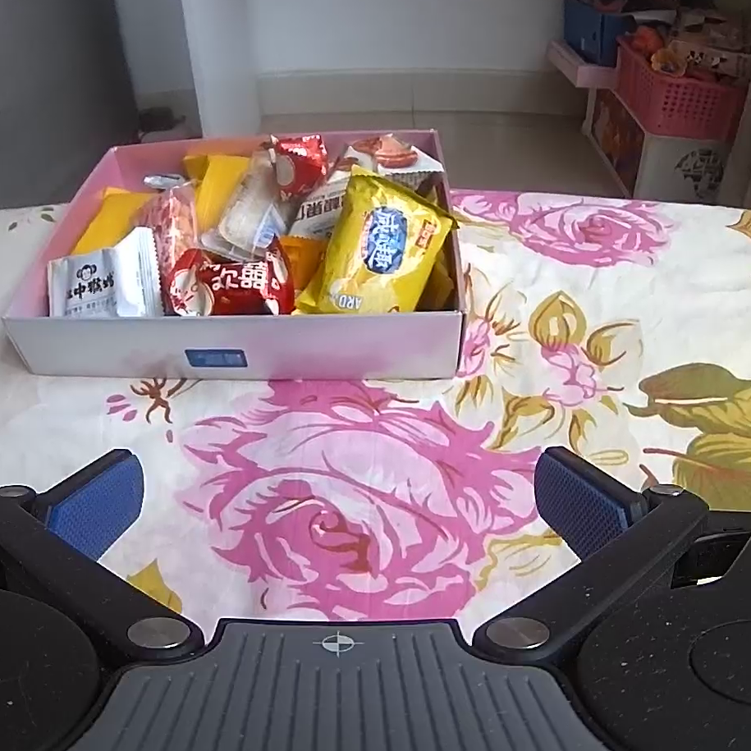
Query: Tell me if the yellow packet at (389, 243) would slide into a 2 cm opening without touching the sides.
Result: No.
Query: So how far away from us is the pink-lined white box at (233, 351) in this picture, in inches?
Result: About 12 in.
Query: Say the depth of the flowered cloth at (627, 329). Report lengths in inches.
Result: About 13 in.
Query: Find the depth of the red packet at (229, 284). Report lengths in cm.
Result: About 29 cm.
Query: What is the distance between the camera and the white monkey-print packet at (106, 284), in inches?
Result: About 12 in.
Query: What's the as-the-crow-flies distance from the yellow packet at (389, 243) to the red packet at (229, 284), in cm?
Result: About 8 cm.
